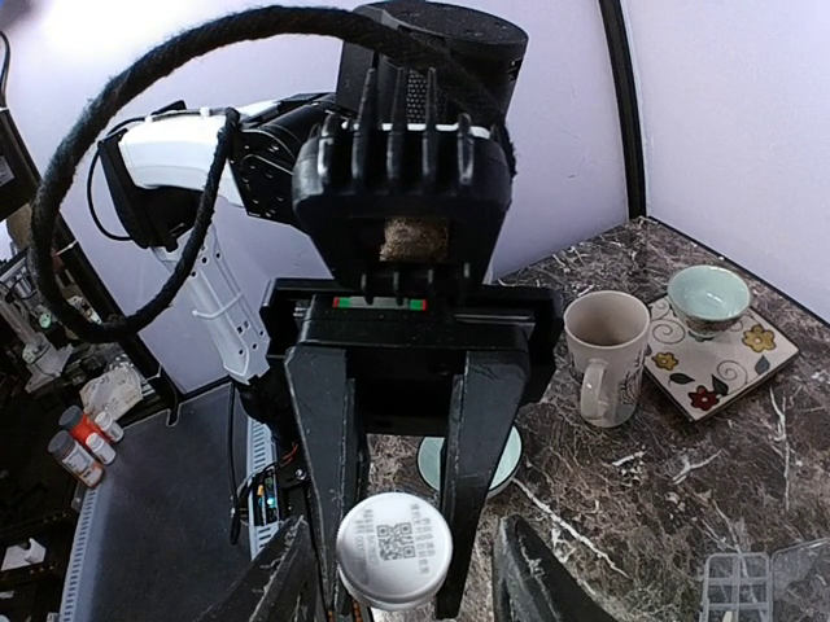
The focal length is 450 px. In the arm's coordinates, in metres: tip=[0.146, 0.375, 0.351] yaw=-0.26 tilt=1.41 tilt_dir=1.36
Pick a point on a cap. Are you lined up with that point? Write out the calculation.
Cap: pixel (393, 537)
Spot straight below the gripper: (404, 537)
Gap right in the image ≈ 0.000 m
Gap up in the image ≈ -0.002 m
Image right, in the arm's axes = (cos(yaw), sin(yaw)) = (cos(-0.26), sin(-0.26)) = (0.966, -0.257)
Image up, in the arm's axes = (-sin(yaw), cos(yaw)) = (0.257, 0.966)
Move = gap right * image right + gap up * image up = 0.000 * (0.966, -0.257) + (-0.002) * (0.257, 0.966) = (-0.001, -0.002) m
Target = tip + move = (0.146, 0.375) + (-0.001, -0.002) = (0.145, 0.373) m
Distance to move = sqrt((-0.001)^2 + (-0.002)^2) = 0.002 m
Lined up (within 0.02 m)? 0.002 < 0.02, so yes
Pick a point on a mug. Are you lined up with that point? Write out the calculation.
Mug: pixel (606, 323)
Spot straight below the gripper: (404, 537)
Gap right in the image ≈ 0.164 m
Gap up in the image ≈ 0.320 m
Image right, in the arm's axes = (cos(yaw), sin(yaw)) = (cos(-0.26), sin(-0.26)) = (0.966, -0.257)
Image up, in the arm's axes = (-sin(yaw), cos(yaw)) = (0.257, 0.966)
Move = gap right * image right + gap up * image up = 0.164 * (0.966, -0.257) + 0.320 * (0.257, 0.966) = (0.241, 0.267) m
Target = tip + move = (0.146, 0.375) + (0.241, 0.267) = (0.387, 0.642) m
Distance to move = sqrt(0.241^2 + 0.267^2) = 0.360 m
Lined up (within 0.02 m)? 0.360 >= 0.02, so no
